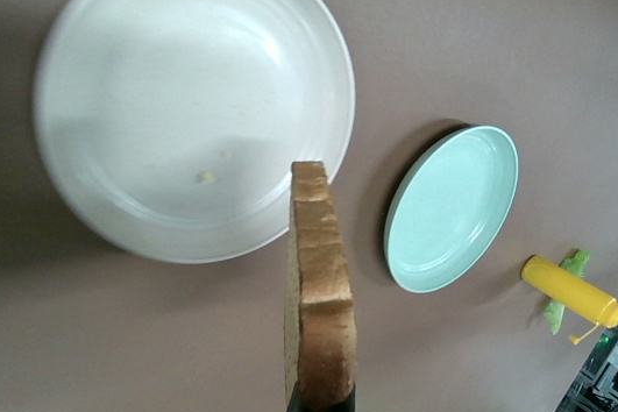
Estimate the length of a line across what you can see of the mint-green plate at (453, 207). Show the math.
Actual size ≈ 19.6 cm
Opposite edges: (402, 286), (496, 128)
Size in pixels = √((496 - 402)² + (286 - 128)²) = 184 px
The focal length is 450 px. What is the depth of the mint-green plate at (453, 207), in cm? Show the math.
Distance from the camera = focal length · actual size / size in pixels = 450 · 19.6 / 184 = 47.9 cm
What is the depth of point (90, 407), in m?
0.350
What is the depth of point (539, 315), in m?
0.898
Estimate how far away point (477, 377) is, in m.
0.845
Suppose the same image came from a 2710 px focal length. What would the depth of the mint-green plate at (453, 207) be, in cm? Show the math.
Distance from the camera = focal length · actual size / size in pixels = 2710 · 19.6 / 184 = 288.7 cm
